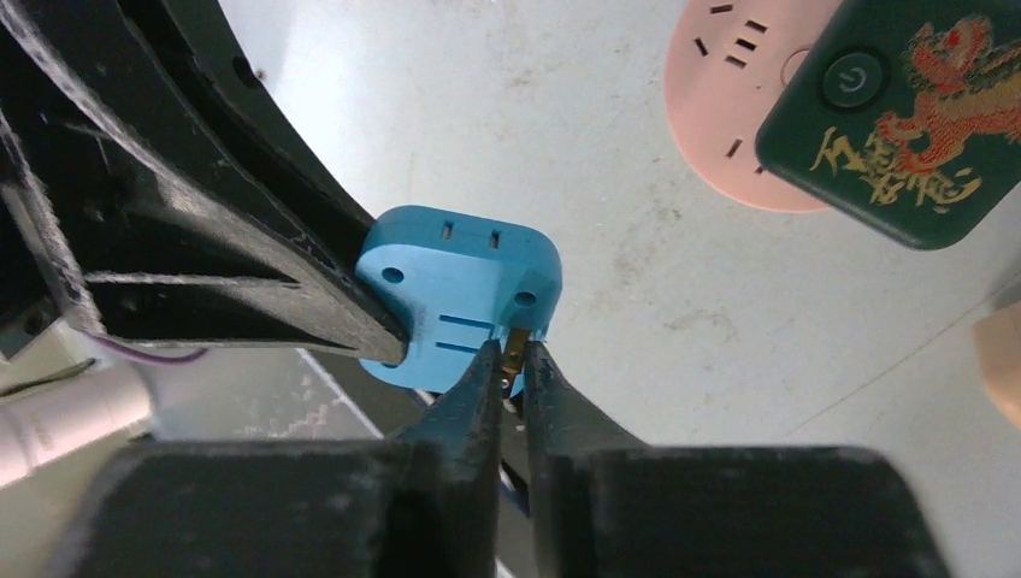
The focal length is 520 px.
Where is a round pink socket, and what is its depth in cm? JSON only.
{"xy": [742, 41], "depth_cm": 18.8}
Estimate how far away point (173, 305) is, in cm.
14.3
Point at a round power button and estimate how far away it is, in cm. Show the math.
Location: (853, 81)
Opposite edges: (853, 53), (853, 107)
Apparent span = 107 - 53 = 54 px
Actual span ≈ 1.3 cm
Distance = focal length * actual span / apparent span = 520 * 1.3 / 54 = 12.5 cm
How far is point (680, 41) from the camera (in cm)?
19.9
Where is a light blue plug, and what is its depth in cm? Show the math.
Location: (459, 270)
Opposite edges: (375, 289), (548, 322)
Apparent span = sqrt((548 - 375)^2 + (322 - 289)^2) = 176 px
Actual span ≈ 4.9 cm
Distance = focal length * actual span / apparent span = 520 * 4.9 / 176 = 14.5 cm
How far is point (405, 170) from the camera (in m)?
0.33
